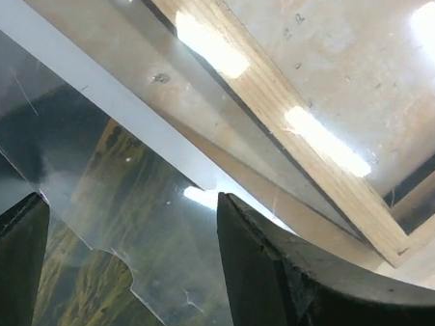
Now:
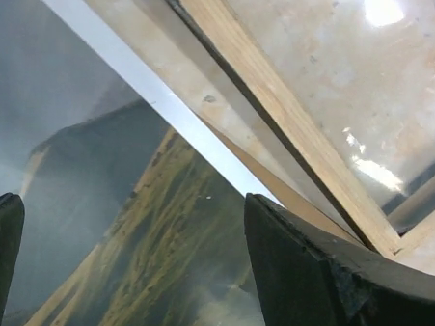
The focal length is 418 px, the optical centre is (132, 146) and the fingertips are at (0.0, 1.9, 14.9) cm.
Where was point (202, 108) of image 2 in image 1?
[151, 90]
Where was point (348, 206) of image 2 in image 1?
[342, 202]
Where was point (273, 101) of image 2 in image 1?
[244, 79]
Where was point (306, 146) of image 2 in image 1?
[288, 132]
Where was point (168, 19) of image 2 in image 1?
out of view
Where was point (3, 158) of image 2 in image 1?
out of view
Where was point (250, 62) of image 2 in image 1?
[212, 26]
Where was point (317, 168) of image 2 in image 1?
[303, 158]
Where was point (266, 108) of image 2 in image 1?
[235, 89]
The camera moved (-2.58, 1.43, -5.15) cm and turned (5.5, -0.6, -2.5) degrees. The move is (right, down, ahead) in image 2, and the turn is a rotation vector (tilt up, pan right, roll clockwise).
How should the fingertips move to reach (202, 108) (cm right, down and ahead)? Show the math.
In image 1: (151, 90)
Lens distortion: small
Without the rotation = (151, 90) rotated by (-5.5, 0.6, 2.5) degrees = (157, 131)
Shift in x = 157 - 202 = -45 px
Pixels from centre = 157 - 132 = 25 px
Depth = (focal length * move right - pixels from centre * move ahead) / shift = (418 * (-2.58) - 25 * (-5.15)) / (-45) = (-1078.44 - (-128.75)) / (-45) = -949.69 / (-45) = 21.1 cm
Right of the camera = (x - centre x) * depth / focal length = (202 - 132) * 21.1 / 418 = 3.5 cm
Down from the camera = (y - centre y) * depth / focal length = (108 - 146) * 21.1 / 418 = -1.9 cm
From the fingertips = (right, down, depth) - fingertips = (3.5, -1.9, 21.1) - (0.0, 1.9, 14.9) = (3.5, -3.8, 6.2) cm
Is that point where the fingertips would close? no
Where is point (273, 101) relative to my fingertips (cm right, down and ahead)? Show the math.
In image 1: (244, 79)
Lens distortion: small
Without the rotation = (244, 79) rotated by (-5.5, 0.6, 2.5) degrees = (249, 124)
Shift in x = 249 - 273 = -24 px
Pixels from centre = 249 - 132 = 117 px
Depth = (focal length * move right - pixels from centre * move ahead) / shift = (418 * (-2.58) - 117 * (-5.15)) / (-24) = (-1078.44 - (-602.55)) / (-24) = -475.89 / (-24) = 19.8 cm
Right of the camera = (x - centre x) * depth / focal length = (273 - 132) * 19.8 / 418 = 6.7 cm
Down from the camera = (y - centre y) * depth / focal length = (101 - 146) * 19.8 / 418 = -2.1 cm
From the fingertips = (right, down, depth) - fingertips = (6.7, -2.1, 19.8) - (0.0, 1.9, 14.9) = (6.7, -4.0, 4.9) cm
Is that point where the fingertips would close? no
